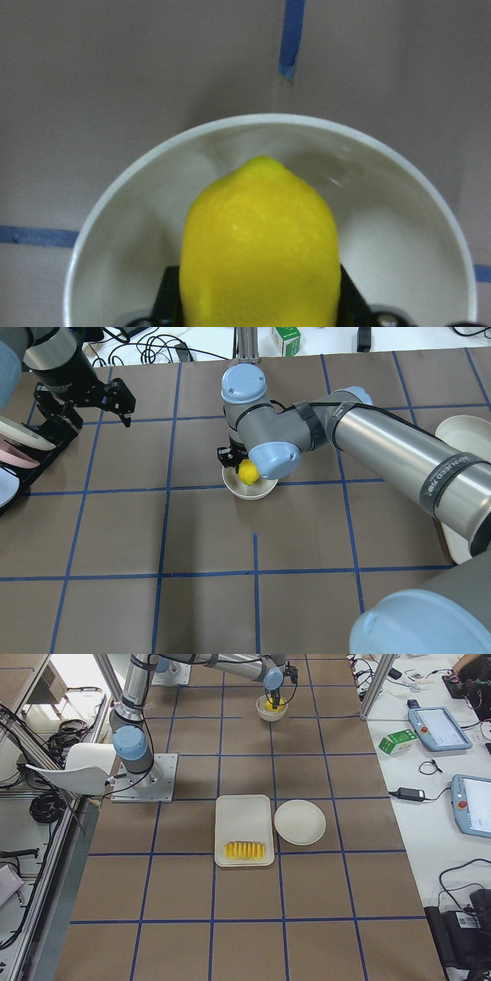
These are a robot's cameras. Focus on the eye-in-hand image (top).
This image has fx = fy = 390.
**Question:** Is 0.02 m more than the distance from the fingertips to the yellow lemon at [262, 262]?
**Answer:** No

